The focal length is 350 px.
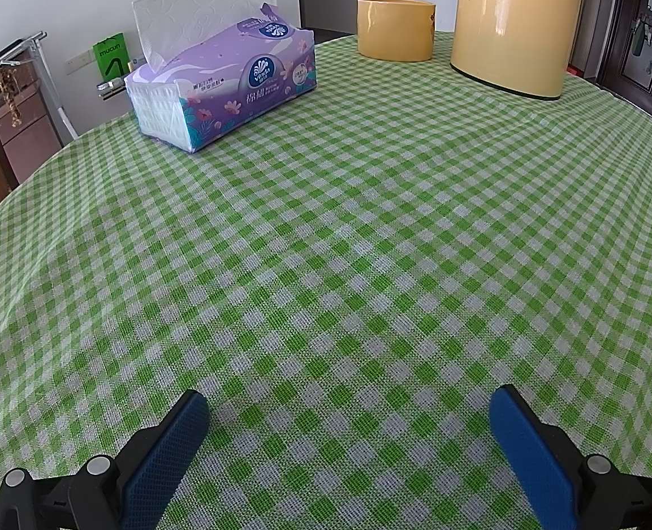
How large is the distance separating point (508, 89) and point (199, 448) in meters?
0.38

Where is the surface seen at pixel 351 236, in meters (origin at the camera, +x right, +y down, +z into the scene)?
(0.012, -0.013, 0.162)

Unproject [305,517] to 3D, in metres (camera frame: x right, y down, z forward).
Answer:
(-0.008, 0.077, 0.087)

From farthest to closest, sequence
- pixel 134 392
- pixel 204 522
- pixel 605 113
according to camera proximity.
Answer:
pixel 605 113 > pixel 134 392 > pixel 204 522

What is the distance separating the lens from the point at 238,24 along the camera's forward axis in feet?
0.68

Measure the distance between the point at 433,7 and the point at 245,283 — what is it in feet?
1.21

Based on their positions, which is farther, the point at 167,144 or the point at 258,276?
the point at 167,144

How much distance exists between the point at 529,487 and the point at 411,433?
0.147 ft

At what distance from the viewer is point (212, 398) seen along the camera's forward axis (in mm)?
115

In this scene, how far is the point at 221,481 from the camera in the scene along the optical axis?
0.312 ft

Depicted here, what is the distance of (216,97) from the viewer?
20.7 cm

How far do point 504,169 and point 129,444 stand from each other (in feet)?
0.77

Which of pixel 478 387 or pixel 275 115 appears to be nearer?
pixel 478 387

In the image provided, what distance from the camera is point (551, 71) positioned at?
10.26 inches

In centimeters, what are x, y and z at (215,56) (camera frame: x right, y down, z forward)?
(-7.6, -14.3, 19.9)

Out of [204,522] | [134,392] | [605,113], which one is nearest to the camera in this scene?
[204,522]

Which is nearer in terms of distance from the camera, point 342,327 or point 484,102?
point 342,327

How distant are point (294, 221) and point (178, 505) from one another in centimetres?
13.5

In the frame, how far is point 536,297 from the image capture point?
5.24 inches

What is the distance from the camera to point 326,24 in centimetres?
290.5

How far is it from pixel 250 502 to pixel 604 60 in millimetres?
2233

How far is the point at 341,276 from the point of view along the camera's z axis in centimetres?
14.7

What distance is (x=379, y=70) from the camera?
31.2cm
